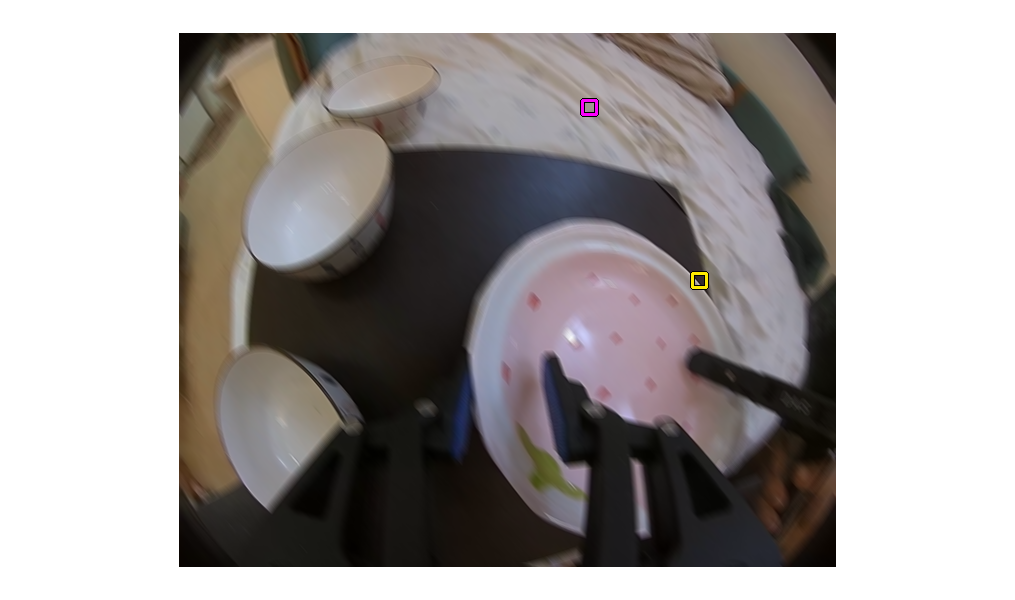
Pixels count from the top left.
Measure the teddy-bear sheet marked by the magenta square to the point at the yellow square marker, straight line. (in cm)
27.8 cm
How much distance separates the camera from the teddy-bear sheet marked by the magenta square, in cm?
27.4 cm
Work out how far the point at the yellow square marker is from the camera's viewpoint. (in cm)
24.3 cm
